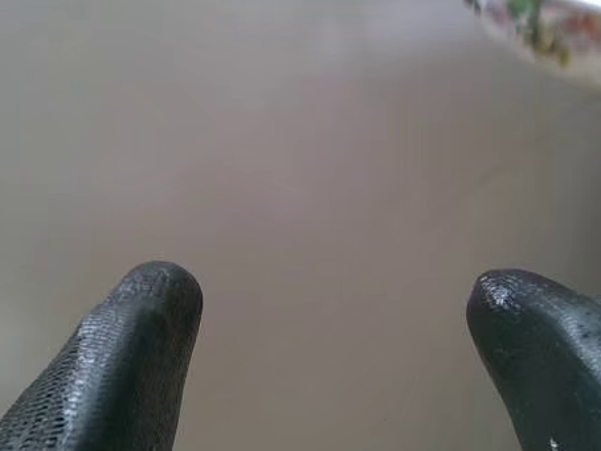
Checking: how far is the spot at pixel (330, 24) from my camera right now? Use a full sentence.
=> Looking through the camera, the spot at pixel (330, 24) is about 20.6 centimetres away.
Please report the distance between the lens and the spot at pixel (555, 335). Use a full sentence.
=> Relative to the camera, the spot at pixel (555, 335) sits at a depth of 7.3 centimetres.
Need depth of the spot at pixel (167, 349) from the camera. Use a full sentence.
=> The range from the camera to the spot at pixel (167, 349) is 8.1 centimetres.
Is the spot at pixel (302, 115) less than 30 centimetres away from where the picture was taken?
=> Yes
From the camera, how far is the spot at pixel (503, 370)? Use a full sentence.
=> Looking through the camera, the spot at pixel (503, 370) is about 9.1 centimetres away.
